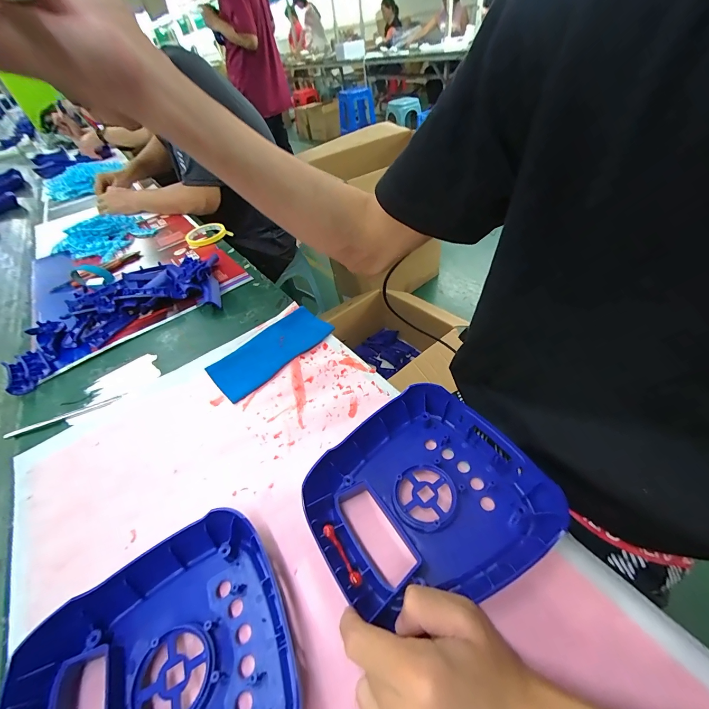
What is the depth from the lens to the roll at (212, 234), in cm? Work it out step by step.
Opposite edges: (187, 245), (232, 233)
Physical size across the line of sight: about 11.2 cm
Apparent size = sqrt((232 - 187)^2 + (245 - 233)^2) = 47 px
Focal length: about 320 px
Depth = focal length * physical size / apparent size = 320 * 11.2 / 47 = 76.3 cm
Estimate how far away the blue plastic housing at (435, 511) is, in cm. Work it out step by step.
Opposite edges: (346, 599), (524, 454)
Physical size across the line of sight: about 19.8 cm
Apparent size = sqrt((524 - 346)^2 + (599 - 454)^2) = 230 px
Depth = focal length * physical size / apparent size = 320 * 19.8 / 230 = 27.5 cm
